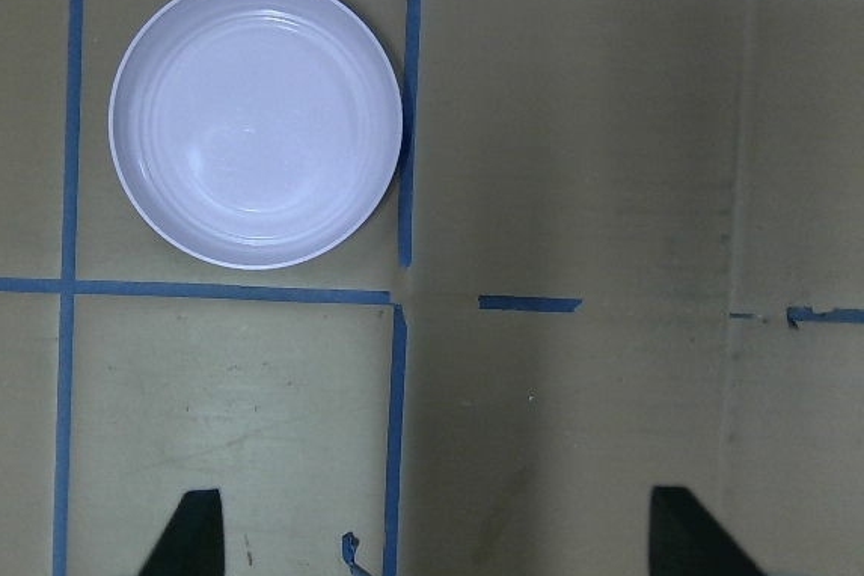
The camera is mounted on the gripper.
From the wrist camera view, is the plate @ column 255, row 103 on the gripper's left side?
Yes.
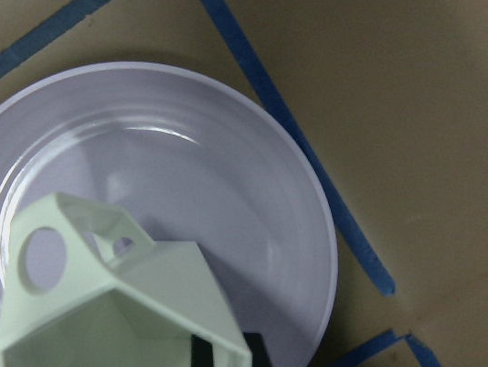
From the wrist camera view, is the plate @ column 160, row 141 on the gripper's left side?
Yes.
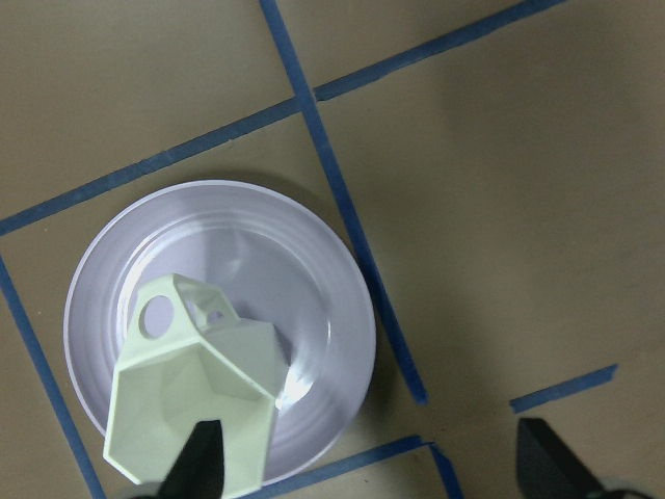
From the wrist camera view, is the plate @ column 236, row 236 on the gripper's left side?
Yes.
